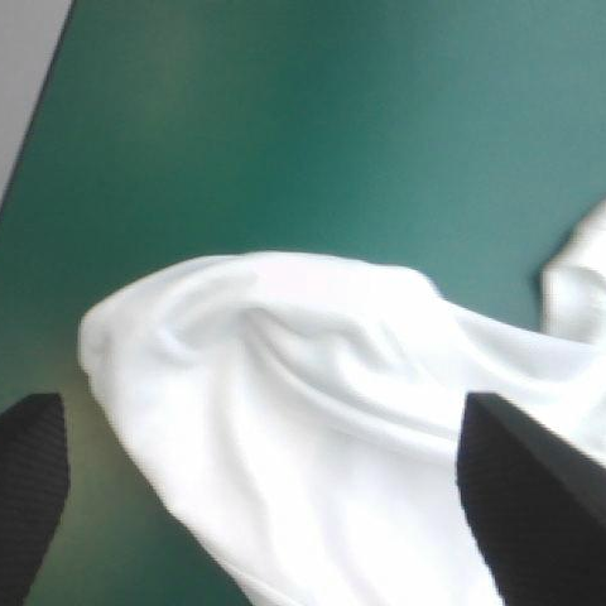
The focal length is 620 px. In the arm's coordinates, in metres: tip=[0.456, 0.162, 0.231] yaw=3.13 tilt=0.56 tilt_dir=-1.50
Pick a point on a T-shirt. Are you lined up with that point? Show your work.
T-shirt: pixel (291, 405)
Where the gripper would land: (285, 413)
Error right in the image ≈ 0.003 m
Error up in the image ≈ 0.003 m
Image right, in the arm's axes = (cos(yaw), sin(yaw)) = (cos(3.13), sin(3.13)) = (-1.000, 0.012)
Image up, in the arm's axes = (-sin(yaw), cos(yaw)) = (-0.012, -1.000)
Move = error right * image right + error up * image up = 0.003 * (-1.000, 0.012) + 0.003 * (-0.012, -1.000) = (-0.003, -0.003) m
Target = tip + move = (0.456, 0.162) + (-0.003, -0.003) = (0.453, 0.159) m
Length of the move = sqrt((-0.003)^2 + (-0.003)^2) = 0.004 m
Lined up (within 0.02 m)? 0.004 < 0.02, so yes
